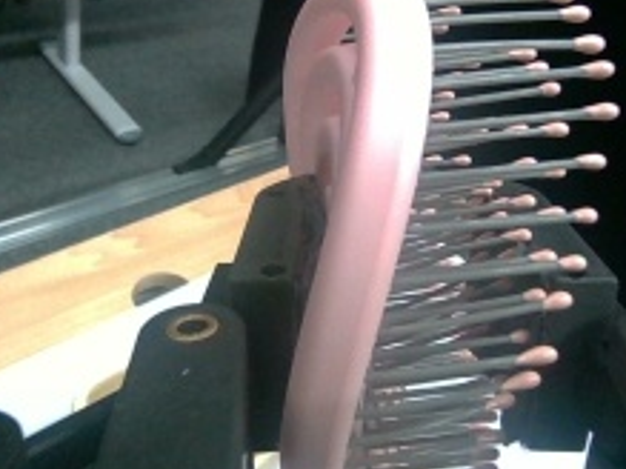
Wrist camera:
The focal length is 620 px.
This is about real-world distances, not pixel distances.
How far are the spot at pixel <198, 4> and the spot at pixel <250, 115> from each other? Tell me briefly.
Roughly 1.0 metres.
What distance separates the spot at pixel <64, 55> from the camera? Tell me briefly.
1.7 metres.
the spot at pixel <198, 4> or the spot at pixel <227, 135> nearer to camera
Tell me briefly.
Should be the spot at pixel <227, 135>.
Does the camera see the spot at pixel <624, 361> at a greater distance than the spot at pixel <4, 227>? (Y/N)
N
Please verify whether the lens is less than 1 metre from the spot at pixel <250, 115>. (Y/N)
N
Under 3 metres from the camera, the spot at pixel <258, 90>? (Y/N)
Y
